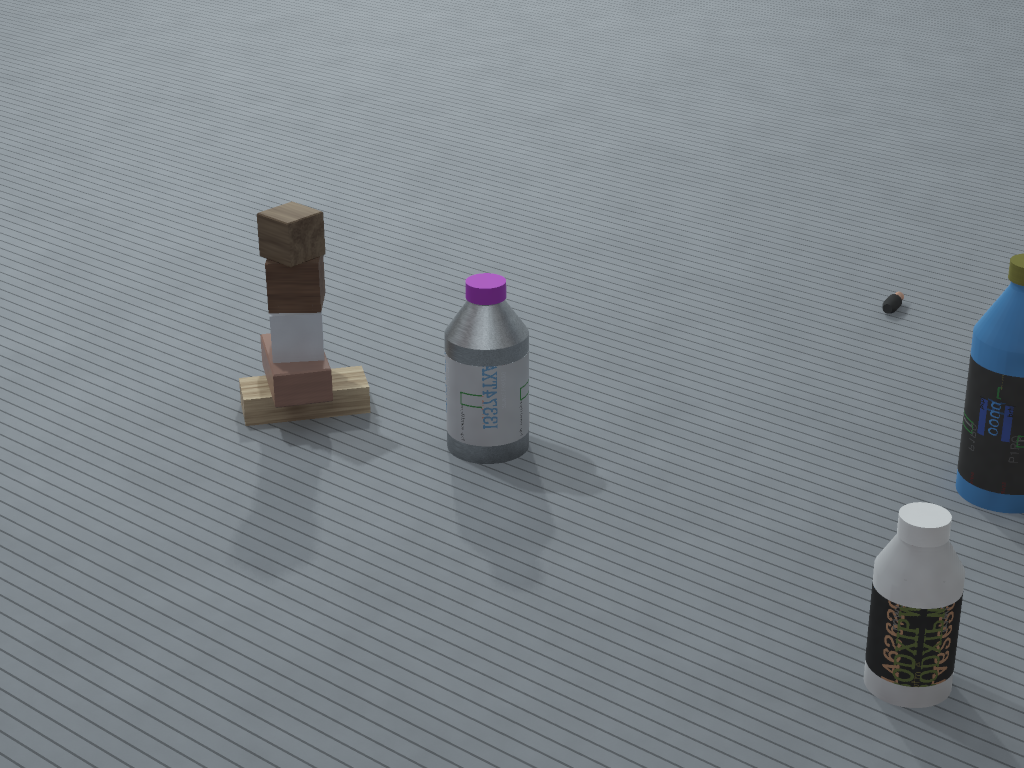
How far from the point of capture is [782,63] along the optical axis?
2.331m

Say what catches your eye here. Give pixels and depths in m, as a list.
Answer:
- plug (893, 302): 1.576 m
- bottle (915, 611): 1.025 m

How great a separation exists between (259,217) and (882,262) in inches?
25.46

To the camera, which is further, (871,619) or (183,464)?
(183,464)

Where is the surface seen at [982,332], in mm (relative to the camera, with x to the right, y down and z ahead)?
(326, -36, 1229)

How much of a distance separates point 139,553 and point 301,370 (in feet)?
0.701

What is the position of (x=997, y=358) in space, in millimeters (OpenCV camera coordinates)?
(333, -17, 1218)

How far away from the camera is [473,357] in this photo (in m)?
1.297

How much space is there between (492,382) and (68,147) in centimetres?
92.1

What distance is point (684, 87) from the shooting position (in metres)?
2.234

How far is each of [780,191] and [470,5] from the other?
2.958 ft

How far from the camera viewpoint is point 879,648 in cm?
104.9

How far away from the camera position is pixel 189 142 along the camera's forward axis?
2.047 metres

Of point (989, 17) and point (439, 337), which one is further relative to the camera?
point (989, 17)

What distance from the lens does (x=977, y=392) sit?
124.2 centimetres

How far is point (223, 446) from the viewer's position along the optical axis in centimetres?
136.3

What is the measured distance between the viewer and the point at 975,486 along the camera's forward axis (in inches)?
49.83

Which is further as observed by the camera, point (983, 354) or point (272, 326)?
point (272, 326)
